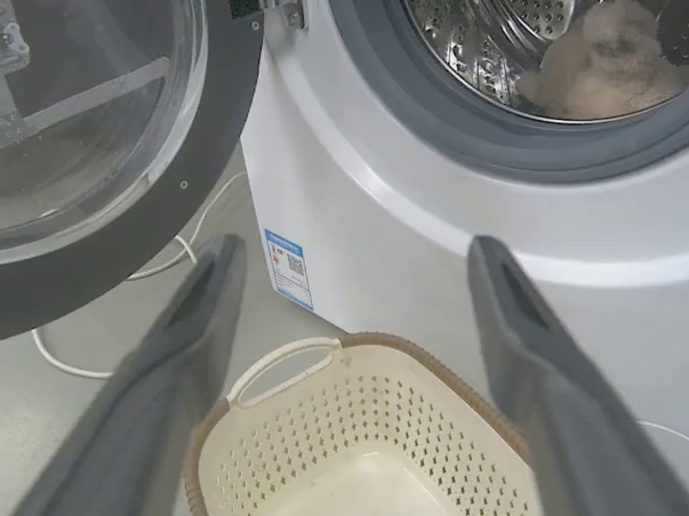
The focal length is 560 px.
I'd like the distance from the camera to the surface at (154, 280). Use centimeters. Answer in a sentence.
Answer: Looking through the camera, the surface at (154, 280) is about 89.5 centimeters away.
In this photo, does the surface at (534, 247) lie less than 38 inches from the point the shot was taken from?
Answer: yes
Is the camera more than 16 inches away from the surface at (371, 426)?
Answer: yes
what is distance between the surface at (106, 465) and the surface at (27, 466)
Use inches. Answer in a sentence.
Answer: Measured point to point, the surface at (106, 465) and the surface at (27, 466) are 27.9 inches apart.
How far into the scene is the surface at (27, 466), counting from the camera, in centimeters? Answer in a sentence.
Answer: The distance between the lens and the surface at (27, 466) is 65.2 centimeters.
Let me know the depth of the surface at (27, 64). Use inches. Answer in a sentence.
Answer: In this image, the depth of the surface at (27, 64) is roughly 14.7 inches.
